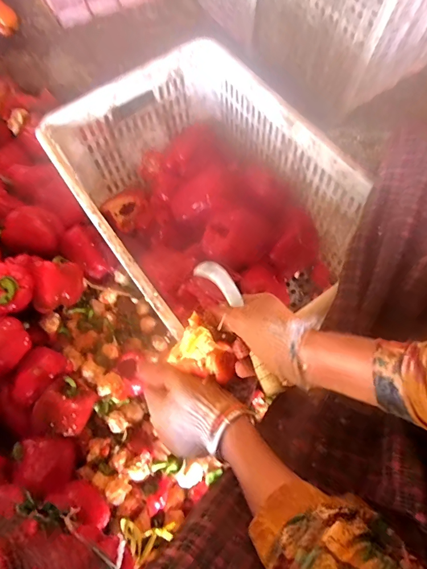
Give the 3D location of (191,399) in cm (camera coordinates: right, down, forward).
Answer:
(-2.4, 12.2, 39.8)

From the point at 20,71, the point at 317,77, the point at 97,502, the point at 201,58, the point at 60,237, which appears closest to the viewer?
the point at 97,502

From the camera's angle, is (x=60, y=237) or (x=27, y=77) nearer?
(x=60, y=237)

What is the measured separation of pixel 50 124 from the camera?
0.620 m

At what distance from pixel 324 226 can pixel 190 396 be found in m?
0.440

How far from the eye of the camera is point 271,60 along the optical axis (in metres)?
0.990

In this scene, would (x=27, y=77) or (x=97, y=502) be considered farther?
(x=27, y=77)

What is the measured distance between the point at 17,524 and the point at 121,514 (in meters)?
0.257

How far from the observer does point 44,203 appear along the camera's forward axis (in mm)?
821

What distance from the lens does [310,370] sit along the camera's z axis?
359 mm

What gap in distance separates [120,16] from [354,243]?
1.005 m

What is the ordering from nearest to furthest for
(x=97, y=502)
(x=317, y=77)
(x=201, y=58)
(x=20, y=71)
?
1. (x=97, y=502)
2. (x=201, y=58)
3. (x=317, y=77)
4. (x=20, y=71)

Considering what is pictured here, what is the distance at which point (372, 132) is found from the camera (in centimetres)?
96.3

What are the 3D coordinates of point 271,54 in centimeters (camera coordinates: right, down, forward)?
(15.1, -59.4, 97.6)

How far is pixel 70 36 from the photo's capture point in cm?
103.9

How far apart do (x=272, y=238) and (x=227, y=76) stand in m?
0.312

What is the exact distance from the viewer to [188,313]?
65.3cm

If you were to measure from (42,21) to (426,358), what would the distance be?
4.151ft

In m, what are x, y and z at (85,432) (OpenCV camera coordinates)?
(-0.240, 0.277, 0.705)

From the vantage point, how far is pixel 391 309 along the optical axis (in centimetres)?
42.0

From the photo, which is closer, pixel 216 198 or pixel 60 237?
pixel 216 198

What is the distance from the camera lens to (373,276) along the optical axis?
428mm

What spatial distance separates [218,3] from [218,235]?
0.743 meters
